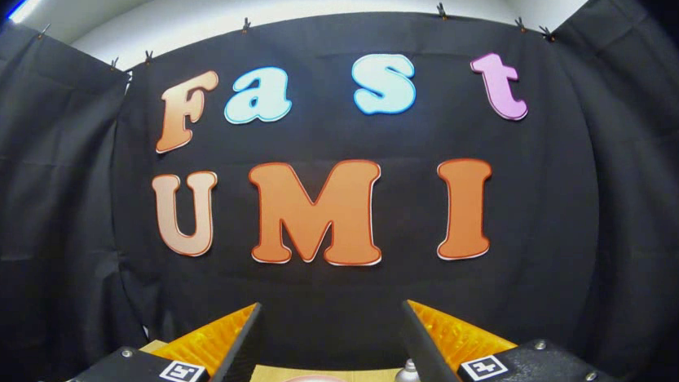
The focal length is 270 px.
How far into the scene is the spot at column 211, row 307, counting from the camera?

77.1 centimeters

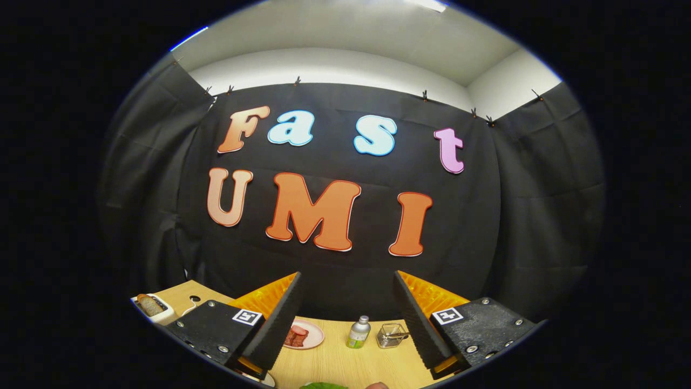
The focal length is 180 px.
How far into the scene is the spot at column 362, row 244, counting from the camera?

65.9 centimeters

